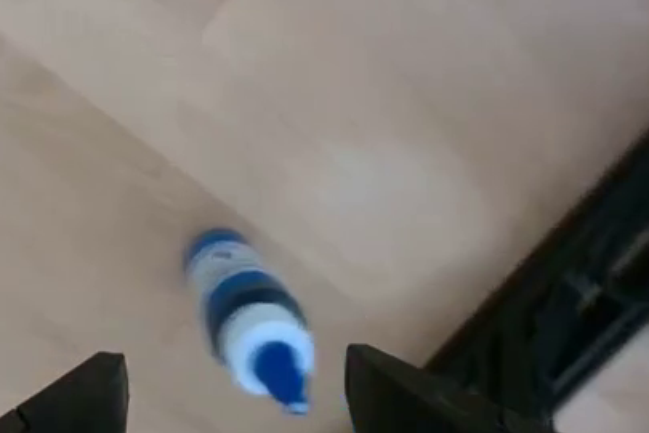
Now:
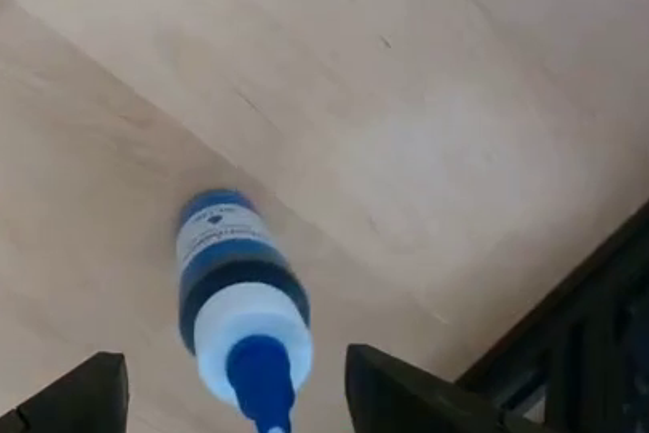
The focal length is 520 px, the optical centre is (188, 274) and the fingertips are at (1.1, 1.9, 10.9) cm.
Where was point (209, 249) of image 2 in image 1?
[228, 280]
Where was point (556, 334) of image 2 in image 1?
[482, 340]
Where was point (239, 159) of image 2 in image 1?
[234, 203]
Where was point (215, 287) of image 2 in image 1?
[239, 306]
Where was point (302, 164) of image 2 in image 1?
[283, 207]
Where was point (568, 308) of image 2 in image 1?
[490, 320]
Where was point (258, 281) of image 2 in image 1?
[267, 302]
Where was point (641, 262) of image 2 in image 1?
[540, 285]
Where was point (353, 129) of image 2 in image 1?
[321, 180]
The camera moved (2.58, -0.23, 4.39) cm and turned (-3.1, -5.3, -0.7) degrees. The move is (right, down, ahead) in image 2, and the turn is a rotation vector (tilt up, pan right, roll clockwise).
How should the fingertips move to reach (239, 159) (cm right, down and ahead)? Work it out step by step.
In image 1: (234, 203)
Lens distortion: small
Without the rotation = (234, 203) rotated by (3.1, 5.3, 0.7) degrees = (285, 174)
Disparity in x = 285 - 239 = 46 px
Pixels from centre = 285 - 188 = 97 px
Depth = (focal length * move right - pixels from centre * move ahead) / disparity = (520 * 2.58 - 97 * 4.39) / 46 = (1341.6 - 425.83) / 46 = 915.77 / 46 = 19.9 cm
Right of the camera = (x - centre x) * depth / focal length = (239 - 188) * 19.9 / 520 = 2.0 cm
Down from the camera = (y - centre y) * depth / focal length = (159 - 274) * 19.9 / 520 = -4.4 cm
Offset = (right, down, depth) - fingertips = (2.0, -4.4, 19.9) - (1.1, 1.9, 10.9) = (0.9, -6.3, 9.0) cm
Is that point where the fingertips would close? no
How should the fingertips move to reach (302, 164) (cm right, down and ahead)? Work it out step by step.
In image 1: (283, 207)
Lens distortion: small
Without the rotation = (283, 207) rotated by (3.1, 5.3, 0.7) degrees = (336, 178)
Disparity in x = 336 - 302 = 34 px
Pixels from centre = 336 - 188 = 148 px
Depth = (focal length * move right - pixels from centre * move ahead) / disparity = (520 * 2.58 - 148 * 4.39) / 34 = (1341.6 - 649.72) / 34 = 691.88 / 34 = 20.3 cm
Right of the camera = (x - centre x) * depth / focal length = (302 - 188) * 20.3 / 520 = 4.5 cm
Down from the camera = (y - centre y) * depth / focal length = (164 - 274) * 20.3 / 520 = -4.3 cm
Offset = (right, down, depth) - fingertips = (4.5, -4.3, 20.3) - (1.1, 1.9, 10.9) = (3.4, -6.2, 9.4) cm
Is that point where the fingertips would close? no
